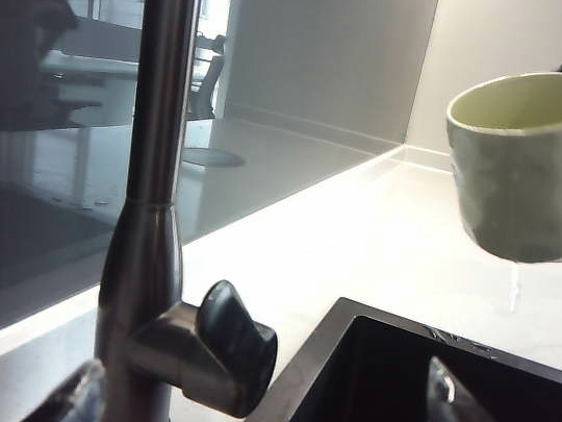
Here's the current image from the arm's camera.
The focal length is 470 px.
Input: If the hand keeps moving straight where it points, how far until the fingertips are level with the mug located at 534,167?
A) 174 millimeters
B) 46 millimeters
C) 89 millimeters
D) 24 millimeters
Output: A)
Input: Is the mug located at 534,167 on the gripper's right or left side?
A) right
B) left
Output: A)
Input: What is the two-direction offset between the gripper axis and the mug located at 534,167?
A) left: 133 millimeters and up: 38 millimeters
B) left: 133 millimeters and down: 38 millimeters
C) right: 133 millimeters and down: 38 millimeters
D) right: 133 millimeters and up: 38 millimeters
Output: C)
